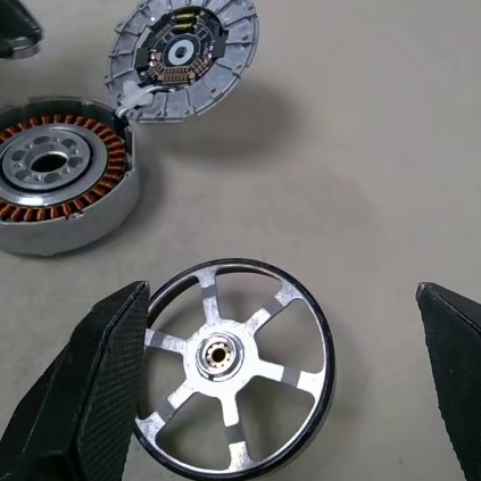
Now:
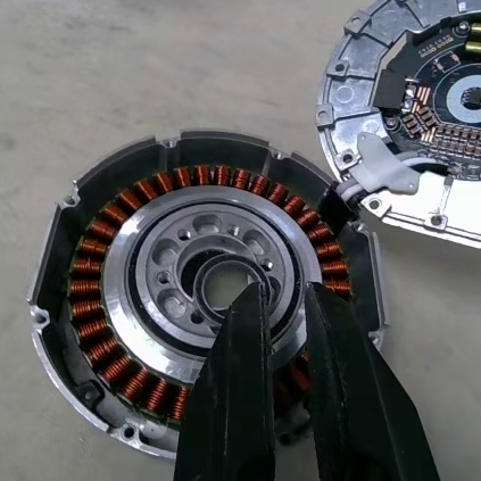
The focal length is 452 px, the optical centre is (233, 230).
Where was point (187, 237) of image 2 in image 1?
[30, 147]
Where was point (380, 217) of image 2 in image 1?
[137, 120]
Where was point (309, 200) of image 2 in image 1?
[109, 125]
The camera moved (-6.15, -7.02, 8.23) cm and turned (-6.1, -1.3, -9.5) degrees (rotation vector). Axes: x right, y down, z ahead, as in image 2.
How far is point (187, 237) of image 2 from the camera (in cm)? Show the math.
Match in image 1: (30, 147)
Lens distortion: small
Without the rotation = (30, 147) rotated by (6.1, 1.3, 9.5) degrees = (57, 65)
Disparity in y = 65 - 237 = -172 px
Pixels from centre = 65 - 230 = -165 px
Depth = (focal length * move down - pixels from centre * move ahead) / disparity = (452 * (-7.02) - (-165) * 8.23) / (-172) = (-3173.04 - (-1357.95)) / (-172) = -1815.09 / (-172) = 10.6 cm
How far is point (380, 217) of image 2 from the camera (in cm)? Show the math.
Match in image 1: (137, 120)
Lens distortion: small
Without the rotation = (137, 120) rotated by (6.1, 1.3, 9.5) degrees = (169, 54)
Disparity in x = 169 - 380 = -211 px
Pixels from centre = 169 - 233 = -64 px
Depth = (focal length * move right - pixels from centre * move ahead) / disparity = (452 * (-6.15) - (-64) * 8.23) / (-211) = (-2779.8 - (-526.72)) / (-211) = -2253.08 / (-211) = 10.7 cm
